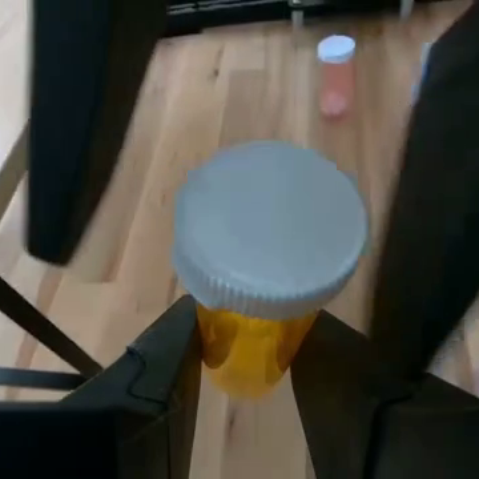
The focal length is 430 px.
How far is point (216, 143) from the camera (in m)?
0.370
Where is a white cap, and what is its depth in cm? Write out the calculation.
Location: (269, 224)
Edges: (174, 223), (364, 236)
Size in the image = √((364 − 174)² + (236 − 223)²) = 190 px
Real size ≈ 2.7 cm
Distance from the camera = focal length × real size ÷ size in the image = 430 × 2.7 ÷ 190 = 6.1 cm
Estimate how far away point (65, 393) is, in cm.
26.3
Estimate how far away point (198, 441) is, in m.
0.234
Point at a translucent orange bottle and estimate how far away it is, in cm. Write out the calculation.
Location: (337, 45)
Edges: (336, 36), (336, 116)
Size in the image = 116 − 36 = 80 px
Real size ≈ 6.3 cm
Distance from the camera = focal length × real size ÷ size in the image = 430 × 6.3 ÷ 80 = 33.9 cm
